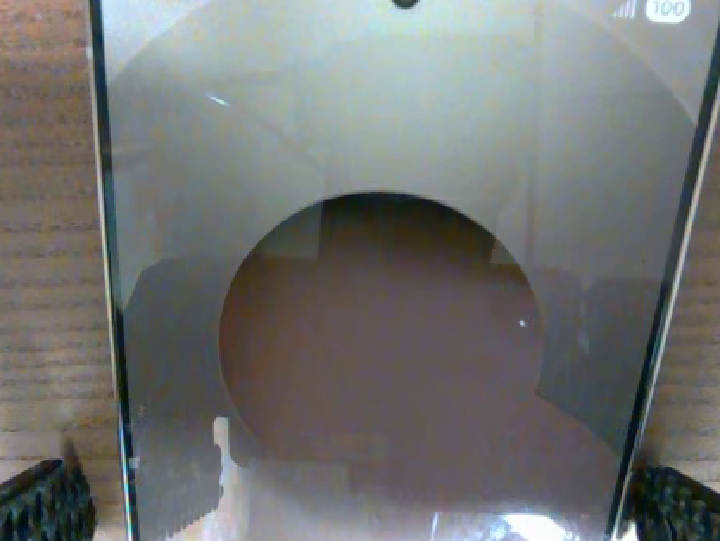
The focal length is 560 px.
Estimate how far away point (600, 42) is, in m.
0.07
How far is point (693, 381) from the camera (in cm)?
9.0
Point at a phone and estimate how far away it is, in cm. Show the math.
Position in the image: (404, 156)
Opposite edges: (109, 296), (674, 296)
Span in pixels = 674 - 109 = 565 px
Real span ≈ 8.3 cm
Distance from the camera = focal length × real span / span in pixels = 560 × 8.3 / 565 = 8.2 cm
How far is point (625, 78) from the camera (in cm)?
7.3
